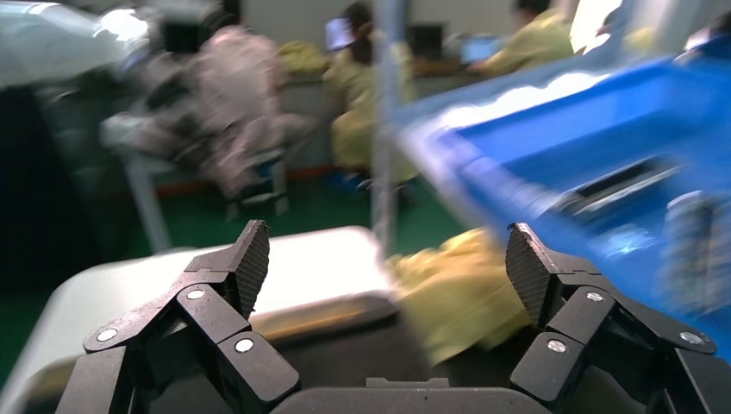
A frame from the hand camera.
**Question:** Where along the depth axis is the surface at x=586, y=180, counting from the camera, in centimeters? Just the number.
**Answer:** 40.3

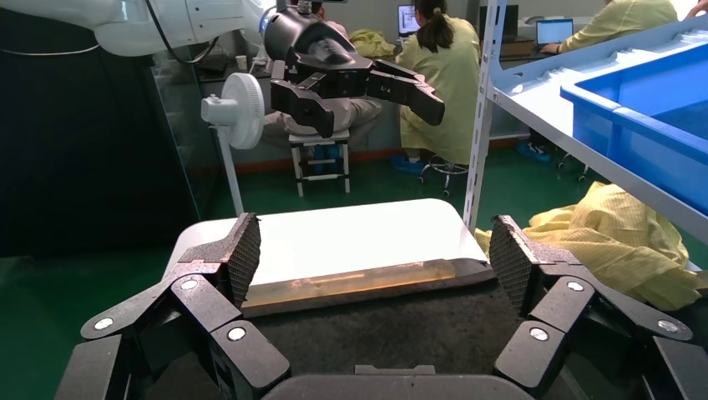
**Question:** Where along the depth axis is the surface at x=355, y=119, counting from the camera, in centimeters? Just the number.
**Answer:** 238.6

